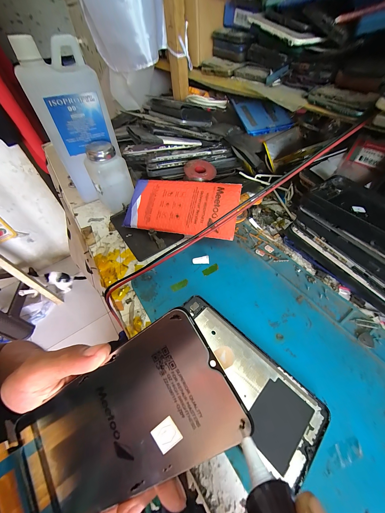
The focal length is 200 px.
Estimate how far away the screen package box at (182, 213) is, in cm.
29.8
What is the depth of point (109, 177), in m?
0.30
